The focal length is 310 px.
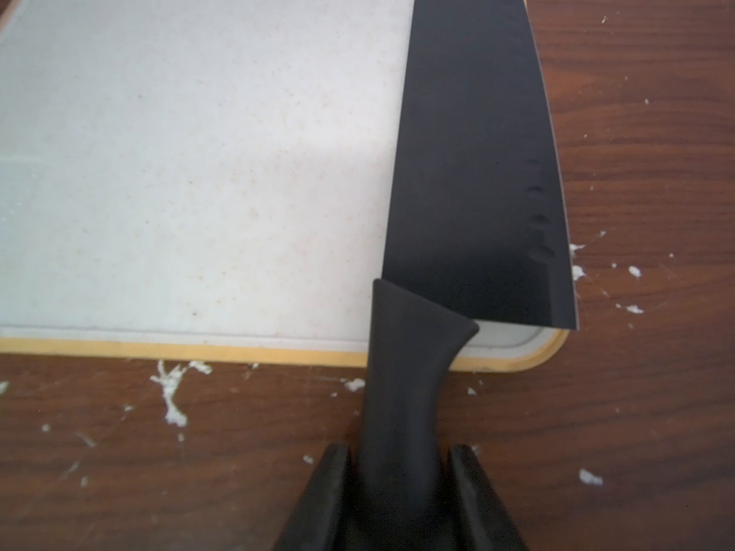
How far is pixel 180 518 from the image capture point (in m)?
0.097

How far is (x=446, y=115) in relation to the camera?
0.438ft

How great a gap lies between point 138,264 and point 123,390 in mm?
42

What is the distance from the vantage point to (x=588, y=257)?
122 mm

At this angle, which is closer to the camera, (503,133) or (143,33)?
(503,133)

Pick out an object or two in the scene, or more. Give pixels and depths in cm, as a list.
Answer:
- wooden table (698, 143): 14.1 cm
- cutting board (148, 166): 13.7 cm
- knife (473, 166): 12.4 cm

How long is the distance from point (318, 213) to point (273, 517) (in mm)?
98

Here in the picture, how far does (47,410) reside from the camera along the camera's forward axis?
0.109 metres

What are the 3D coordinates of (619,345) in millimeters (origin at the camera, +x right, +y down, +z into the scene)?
(95, 24, 111)

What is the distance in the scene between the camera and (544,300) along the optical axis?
0.359ft

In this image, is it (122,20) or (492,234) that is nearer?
(492,234)

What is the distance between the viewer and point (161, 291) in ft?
0.389

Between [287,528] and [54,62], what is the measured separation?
0.218 metres

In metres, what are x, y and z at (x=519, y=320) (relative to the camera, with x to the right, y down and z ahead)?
(0.054, 0.015, 0.107)

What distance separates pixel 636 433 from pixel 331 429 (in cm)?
10.4

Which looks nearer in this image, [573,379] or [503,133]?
[573,379]

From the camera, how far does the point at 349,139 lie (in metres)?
0.140

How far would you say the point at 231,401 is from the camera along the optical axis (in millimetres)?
108
